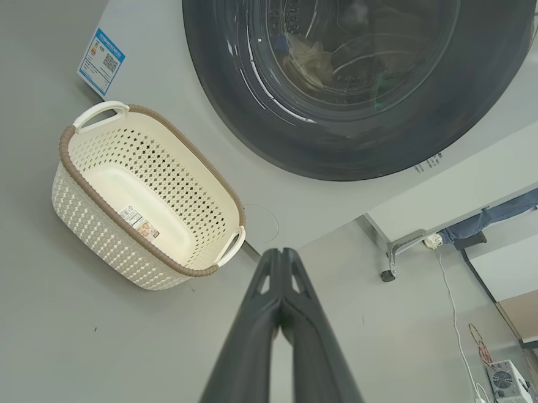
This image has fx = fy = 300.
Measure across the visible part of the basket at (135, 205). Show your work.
Actual size ≈ 25.1 cm
Edges: (92, 249), (194, 148)
Size in the image = √((194 - 92)² + (249 - 148)²) = 144 px
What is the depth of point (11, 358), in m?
0.354
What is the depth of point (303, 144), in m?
0.522
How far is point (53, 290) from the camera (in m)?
0.423
